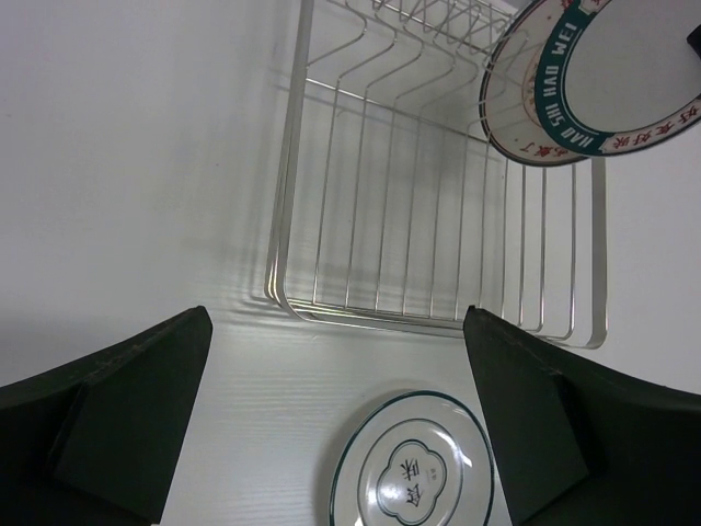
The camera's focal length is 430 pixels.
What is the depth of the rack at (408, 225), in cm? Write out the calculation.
Actual span ≈ 31.7 cm
Edges: (281, 151), (604, 180)
Apparent span = sqrt((604 - 281)^2 + (180 - 151)^2) = 324 px
Distance = focal length * actual span / apparent span = 430 * 31.7 / 324 = 42.1 cm
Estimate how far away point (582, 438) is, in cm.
7.4
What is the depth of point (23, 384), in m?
0.080
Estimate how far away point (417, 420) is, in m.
0.403
